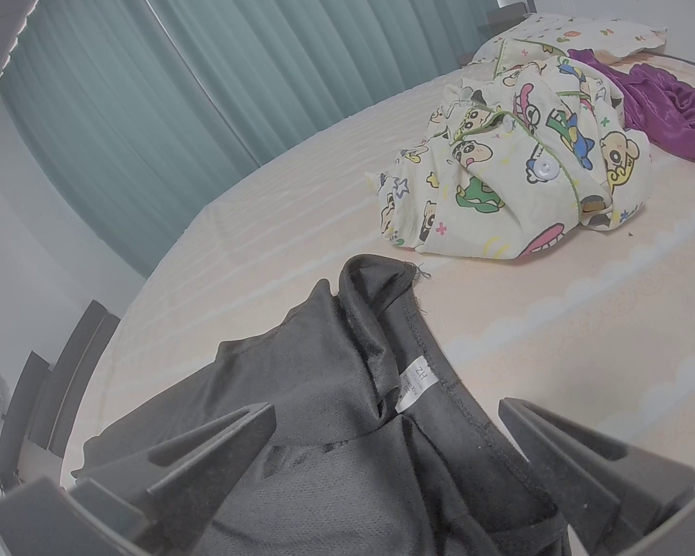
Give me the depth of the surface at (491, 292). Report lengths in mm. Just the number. 146
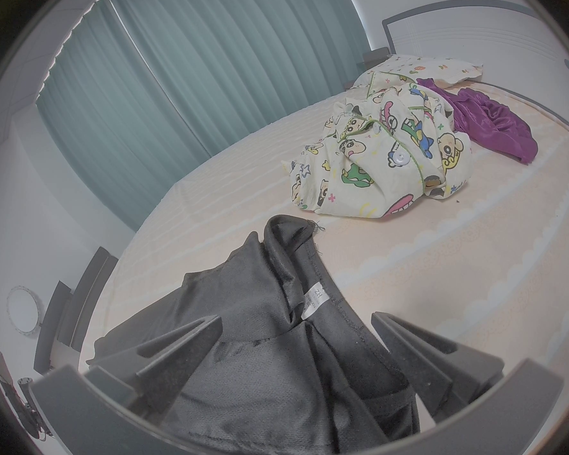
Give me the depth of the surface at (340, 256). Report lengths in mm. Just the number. 156
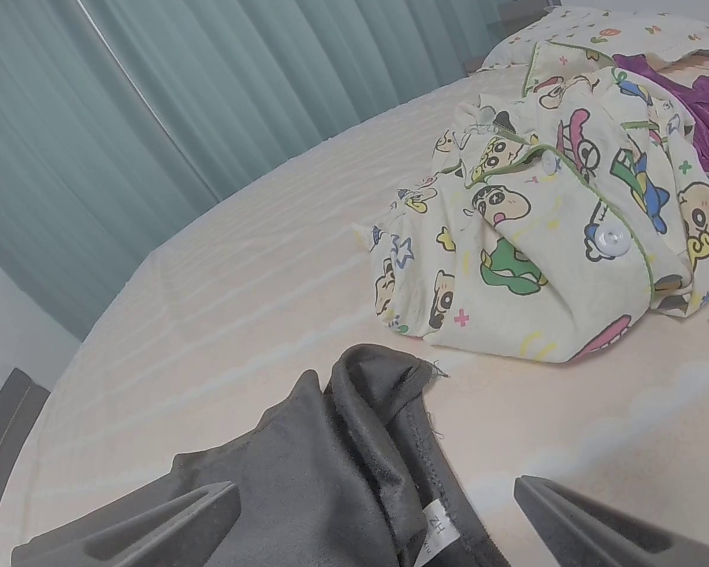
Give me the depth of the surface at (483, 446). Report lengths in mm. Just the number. 122
